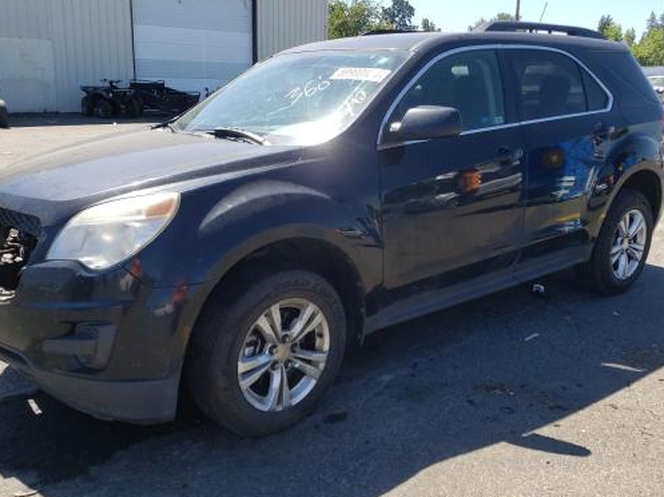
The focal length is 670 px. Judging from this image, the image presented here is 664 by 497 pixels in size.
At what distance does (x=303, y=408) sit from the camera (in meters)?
3.24

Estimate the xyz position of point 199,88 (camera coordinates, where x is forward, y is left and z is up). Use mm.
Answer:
(26400, 5189, 6263)

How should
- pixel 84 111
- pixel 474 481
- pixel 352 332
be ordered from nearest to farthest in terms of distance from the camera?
1. pixel 474 481
2. pixel 352 332
3. pixel 84 111

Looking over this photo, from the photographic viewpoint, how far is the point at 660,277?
5.85m

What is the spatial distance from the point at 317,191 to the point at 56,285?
121 cm

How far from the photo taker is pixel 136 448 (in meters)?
3.04

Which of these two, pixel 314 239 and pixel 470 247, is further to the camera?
pixel 470 247

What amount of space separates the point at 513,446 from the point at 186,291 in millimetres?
1648

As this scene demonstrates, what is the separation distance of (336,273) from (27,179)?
1544 millimetres

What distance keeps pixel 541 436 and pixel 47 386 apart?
222cm

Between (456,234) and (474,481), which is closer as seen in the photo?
(474,481)

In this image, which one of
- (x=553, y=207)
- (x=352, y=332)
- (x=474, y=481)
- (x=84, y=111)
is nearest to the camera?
(x=474, y=481)

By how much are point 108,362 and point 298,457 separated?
0.94m

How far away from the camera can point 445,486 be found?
280 cm

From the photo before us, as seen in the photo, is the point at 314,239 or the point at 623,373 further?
the point at 623,373

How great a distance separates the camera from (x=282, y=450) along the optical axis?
3.05m

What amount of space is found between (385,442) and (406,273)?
2.95 feet

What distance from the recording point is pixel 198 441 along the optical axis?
3.11 m

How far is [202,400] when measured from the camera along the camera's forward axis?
2.93 meters

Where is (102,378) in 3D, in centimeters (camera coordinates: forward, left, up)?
(265, 91, -51)

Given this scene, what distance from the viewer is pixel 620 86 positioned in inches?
198

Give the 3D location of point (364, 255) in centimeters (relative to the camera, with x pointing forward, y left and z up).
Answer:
(330, -16, -4)

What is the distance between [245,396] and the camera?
2.98 m
